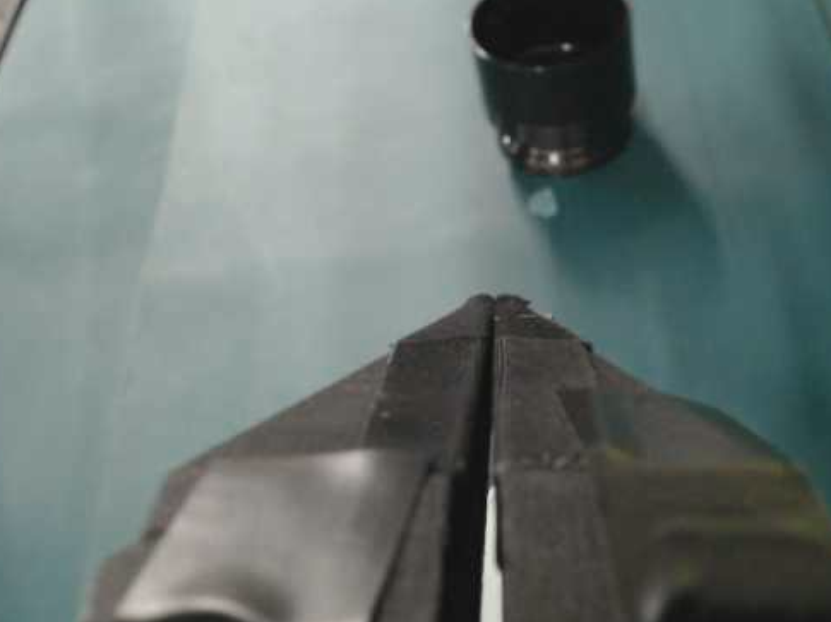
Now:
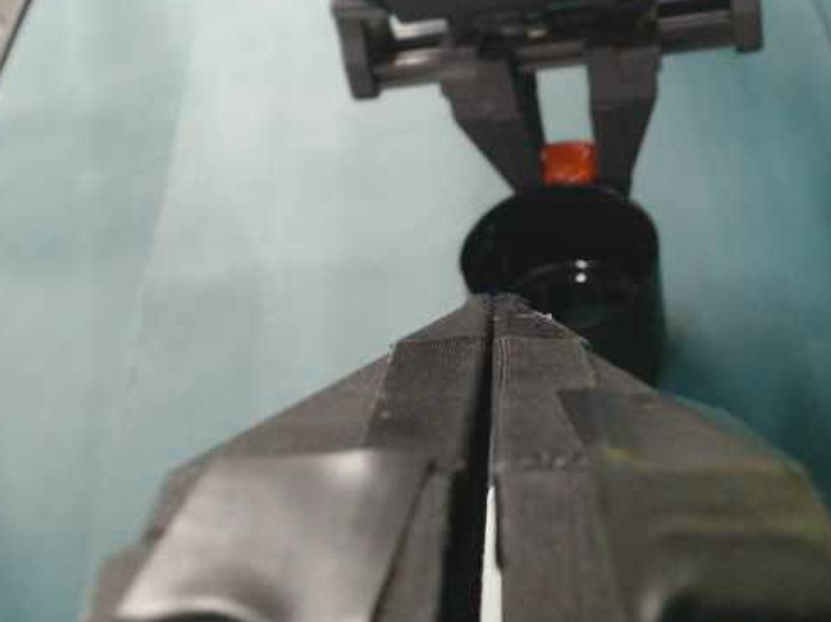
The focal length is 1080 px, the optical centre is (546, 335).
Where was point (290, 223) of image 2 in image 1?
[289, 222]
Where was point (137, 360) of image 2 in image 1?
[136, 360]
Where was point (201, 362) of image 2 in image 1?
[199, 361]
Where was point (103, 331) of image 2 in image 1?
[101, 330]
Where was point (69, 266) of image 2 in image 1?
[67, 264]
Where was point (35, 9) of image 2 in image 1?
[32, 5]
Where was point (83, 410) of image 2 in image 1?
[81, 409]
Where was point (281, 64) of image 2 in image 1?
[280, 61]
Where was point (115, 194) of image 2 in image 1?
[113, 192]
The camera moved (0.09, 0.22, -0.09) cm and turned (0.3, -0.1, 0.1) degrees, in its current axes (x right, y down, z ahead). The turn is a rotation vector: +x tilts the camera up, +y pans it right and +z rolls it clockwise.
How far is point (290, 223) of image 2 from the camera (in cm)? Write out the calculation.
Match in image 1: (289, 222)
Lens distortion: small
With the camera's turn undone = (289, 222) rotated by (-0.3, 0.1, -0.1) degrees = (291, 228)
Shift in y = 228 - 223 = 5 px, too small to triangulate
Estimated depth ≈ 51.2 cm
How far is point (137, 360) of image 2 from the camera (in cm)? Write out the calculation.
Match in image 1: (136, 360)
Lens distortion: small
With the camera's turn undone = (136, 360) rotated by (-0.3, 0.1, -0.1) degrees = (138, 366)
Shift in y = 366 - 360 = 6 px, too small to triangulate
Estimated depth ≈ 46.6 cm
